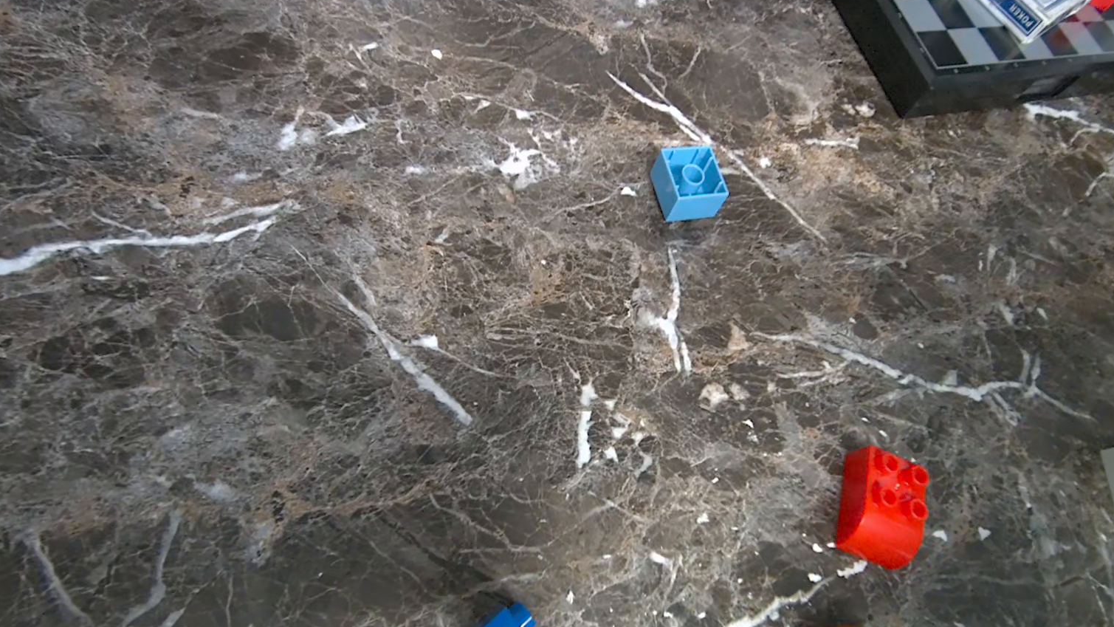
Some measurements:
Input: The small light blue square brick located at (692, 193): how wide? In cm, please. No need to be exact. Spell it out.
Output: four centimetres
